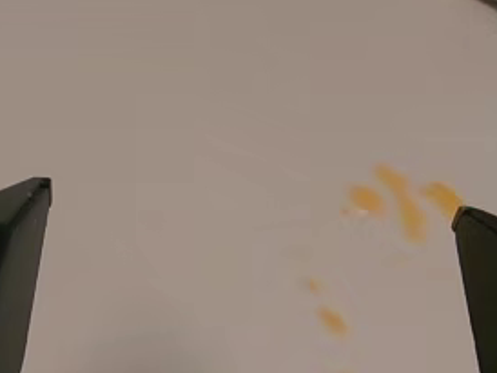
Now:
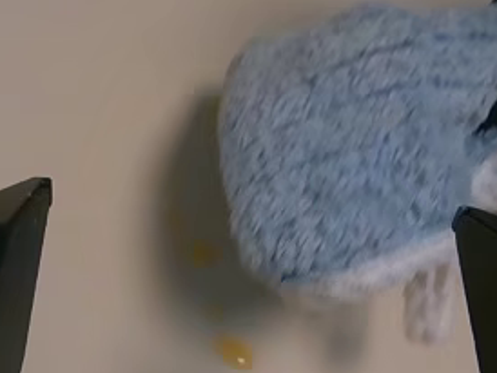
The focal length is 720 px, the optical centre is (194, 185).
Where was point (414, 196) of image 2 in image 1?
out of view
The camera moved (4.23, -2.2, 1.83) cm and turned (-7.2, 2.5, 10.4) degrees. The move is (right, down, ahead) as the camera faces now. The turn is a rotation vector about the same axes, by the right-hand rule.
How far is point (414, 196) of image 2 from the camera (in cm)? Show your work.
In image 1: out of view, so can't triangulate
Depth ≈ 19.3 cm
